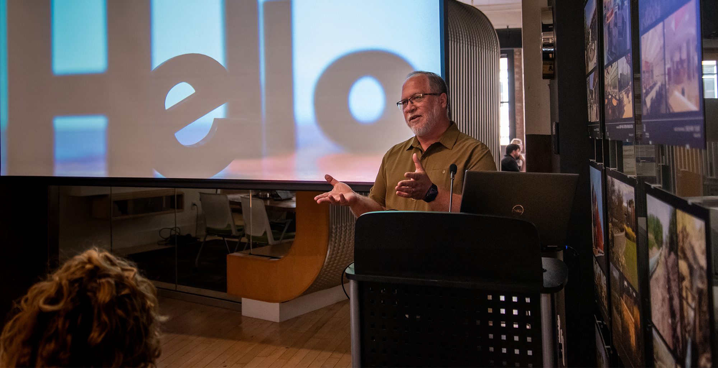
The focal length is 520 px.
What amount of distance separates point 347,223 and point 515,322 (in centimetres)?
300

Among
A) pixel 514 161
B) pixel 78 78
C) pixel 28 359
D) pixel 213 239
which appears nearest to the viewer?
pixel 28 359

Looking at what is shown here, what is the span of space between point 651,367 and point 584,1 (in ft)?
5.26

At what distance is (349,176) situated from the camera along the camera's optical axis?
9.77 ft

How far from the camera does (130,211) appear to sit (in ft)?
15.6

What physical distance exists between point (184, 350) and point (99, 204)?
6.90 ft

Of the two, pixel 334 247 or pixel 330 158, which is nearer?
pixel 330 158

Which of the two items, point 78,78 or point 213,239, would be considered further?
point 213,239

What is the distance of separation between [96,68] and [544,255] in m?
3.15

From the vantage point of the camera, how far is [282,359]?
10.3ft

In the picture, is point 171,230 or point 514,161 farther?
point 514,161

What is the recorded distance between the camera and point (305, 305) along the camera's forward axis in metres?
4.12

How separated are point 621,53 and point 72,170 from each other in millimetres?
3457

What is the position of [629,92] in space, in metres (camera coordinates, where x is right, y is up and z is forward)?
(0.71, 0.24, 1.35)

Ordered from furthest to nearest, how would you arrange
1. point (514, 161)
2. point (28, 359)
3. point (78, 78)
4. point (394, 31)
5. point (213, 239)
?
point (514, 161)
point (213, 239)
point (78, 78)
point (394, 31)
point (28, 359)

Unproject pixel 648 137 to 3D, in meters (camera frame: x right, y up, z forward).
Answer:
(0.64, 0.10, 1.14)

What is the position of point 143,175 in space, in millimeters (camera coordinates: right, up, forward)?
(-1418, 53, 3410)

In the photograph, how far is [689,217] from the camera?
919mm

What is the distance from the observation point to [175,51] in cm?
333

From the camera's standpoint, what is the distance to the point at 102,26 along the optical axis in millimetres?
3490

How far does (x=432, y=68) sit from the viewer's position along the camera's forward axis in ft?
9.32

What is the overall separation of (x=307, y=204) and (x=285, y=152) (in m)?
0.84

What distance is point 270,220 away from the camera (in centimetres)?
414
